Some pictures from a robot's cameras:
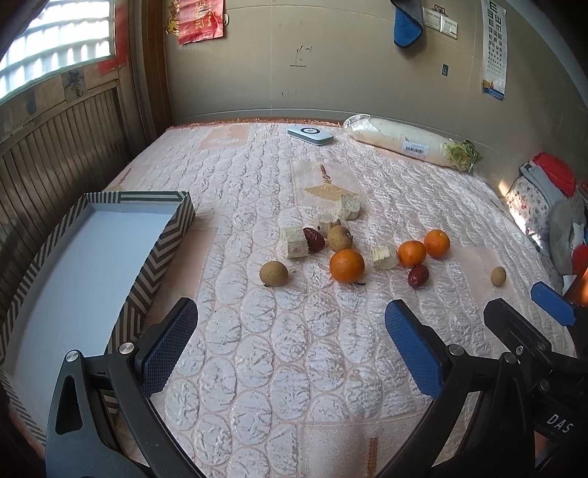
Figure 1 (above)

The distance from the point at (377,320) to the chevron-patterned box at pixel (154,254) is 20.9 cm.
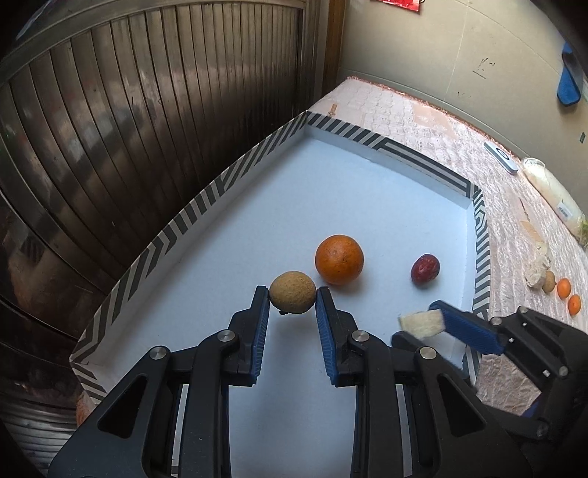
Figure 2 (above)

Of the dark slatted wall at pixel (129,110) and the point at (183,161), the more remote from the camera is the point at (183,161).
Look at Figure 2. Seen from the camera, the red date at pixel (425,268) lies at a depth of 14.6 cm.
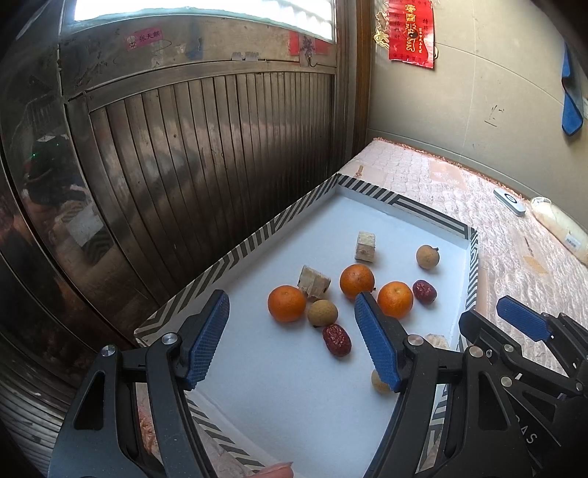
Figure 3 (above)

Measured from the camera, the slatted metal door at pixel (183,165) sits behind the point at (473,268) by 6.7 cm.
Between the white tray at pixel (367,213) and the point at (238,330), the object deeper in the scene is the white tray at pixel (367,213).
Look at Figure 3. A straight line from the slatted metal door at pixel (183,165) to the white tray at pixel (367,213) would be 25.8 cm long.
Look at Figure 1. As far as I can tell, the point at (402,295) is 19.6 cm from the camera.
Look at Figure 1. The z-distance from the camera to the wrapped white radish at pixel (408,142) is 39.5 cm.
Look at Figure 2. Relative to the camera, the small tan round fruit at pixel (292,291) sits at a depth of 11.0 cm.
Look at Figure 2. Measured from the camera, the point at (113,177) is 17.8 cm away.
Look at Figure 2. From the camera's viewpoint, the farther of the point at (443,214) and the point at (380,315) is the point at (443,214).
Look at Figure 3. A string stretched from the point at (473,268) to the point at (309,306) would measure 18.8 cm.
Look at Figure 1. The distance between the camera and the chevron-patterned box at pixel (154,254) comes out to 18.2 cm.
